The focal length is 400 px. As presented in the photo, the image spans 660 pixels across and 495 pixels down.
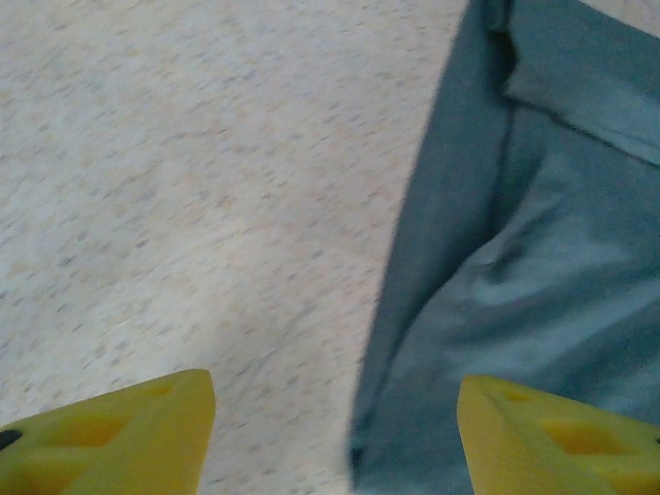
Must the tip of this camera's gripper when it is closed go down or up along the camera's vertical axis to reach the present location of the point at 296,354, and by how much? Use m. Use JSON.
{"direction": "down", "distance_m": 0.021}

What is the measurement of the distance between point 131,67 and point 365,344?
0.662ft

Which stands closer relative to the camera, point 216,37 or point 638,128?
point 216,37

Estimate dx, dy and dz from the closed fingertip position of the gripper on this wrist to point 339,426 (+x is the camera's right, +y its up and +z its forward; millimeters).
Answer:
(4, -57, 111)

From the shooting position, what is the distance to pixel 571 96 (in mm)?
260

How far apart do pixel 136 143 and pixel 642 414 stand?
317 millimetres

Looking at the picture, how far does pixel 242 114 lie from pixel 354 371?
0.156 metres

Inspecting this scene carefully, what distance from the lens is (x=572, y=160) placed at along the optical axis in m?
0.261

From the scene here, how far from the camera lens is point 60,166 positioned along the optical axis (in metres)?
0.205

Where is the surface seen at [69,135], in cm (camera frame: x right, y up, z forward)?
(-13.7, 5.9, 20.9)

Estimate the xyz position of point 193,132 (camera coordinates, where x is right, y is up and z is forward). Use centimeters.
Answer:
(-7.6, 6.4, 22.2)

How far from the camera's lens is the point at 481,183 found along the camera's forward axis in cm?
24.7

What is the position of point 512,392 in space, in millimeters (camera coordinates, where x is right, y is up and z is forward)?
(36, -29, 79)

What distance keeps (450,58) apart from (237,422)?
25.5cm

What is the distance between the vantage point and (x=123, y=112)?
0.217 metres

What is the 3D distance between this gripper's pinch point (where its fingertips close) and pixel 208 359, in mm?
125

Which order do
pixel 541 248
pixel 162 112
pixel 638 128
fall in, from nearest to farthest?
pixel 162 112
pixel 541 248
pixel 638 128

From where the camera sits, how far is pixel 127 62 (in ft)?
0.734

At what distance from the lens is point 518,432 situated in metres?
0.065

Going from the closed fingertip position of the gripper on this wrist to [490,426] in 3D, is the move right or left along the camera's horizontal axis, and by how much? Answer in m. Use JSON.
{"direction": "right", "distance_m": 0.029}

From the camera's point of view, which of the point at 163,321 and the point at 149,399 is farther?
the point at 163,321

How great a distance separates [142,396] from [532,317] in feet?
0.720

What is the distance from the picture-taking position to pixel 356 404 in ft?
0.679

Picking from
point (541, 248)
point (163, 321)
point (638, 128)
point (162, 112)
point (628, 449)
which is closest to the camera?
point (628, 449)

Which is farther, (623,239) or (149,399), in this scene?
(623,239)

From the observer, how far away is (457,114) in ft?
0.841

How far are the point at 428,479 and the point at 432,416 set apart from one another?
0.098ft
